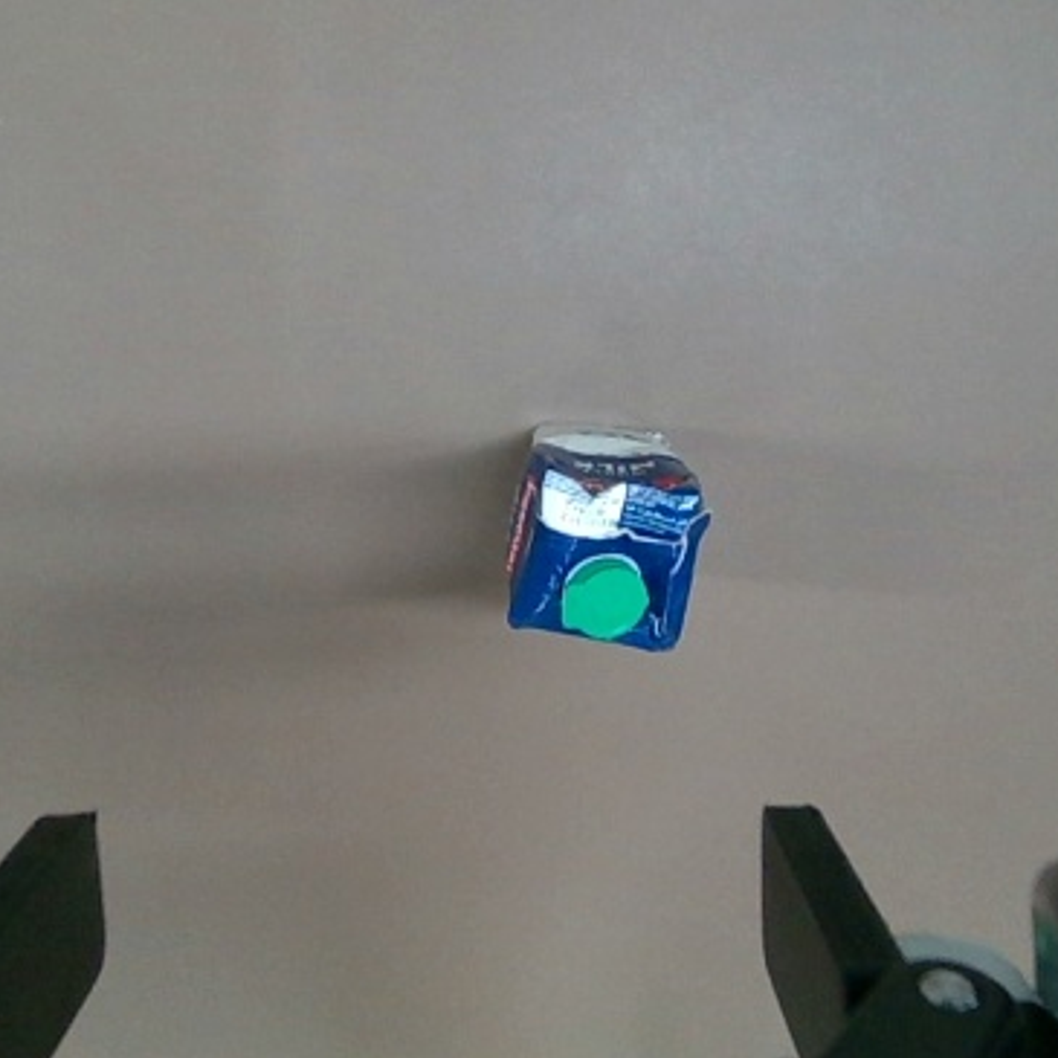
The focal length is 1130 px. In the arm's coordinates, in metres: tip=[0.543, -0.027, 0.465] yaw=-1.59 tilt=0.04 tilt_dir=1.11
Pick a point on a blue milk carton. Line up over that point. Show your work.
Blue milk carton: at (610, 517)
Where the gripper would land: (507, 442)
Error right in the picture ~ 0.044 m
Error up in the picture ~ -0.006 m
Picture right, in the arm's axes = (cos(yaw), sin(yaw)) = (cos(-1.59), sin(-1.59)) = (-0.019, -1.000)
Picture up, in the arm's axes = (-sin(yaw), cos(yaw)) = (1.000, -0.019)
Move = error right * picture right + error up * picture up = 0.044 * (-0.019, -1.000) + (-0.006) * (1.000, -0.019) = (-0.007, -0.044) m
Goal = tip + move = (0.543, -0.027) + (-0.007, -0.044) = (0.536, -0.071) m
Length of the move = sqrt((-0.007)**2 + (-0.044)**2) = 0.045 m
Lined up already (within 0.02 m)? 0.045 >= 0.02, so no
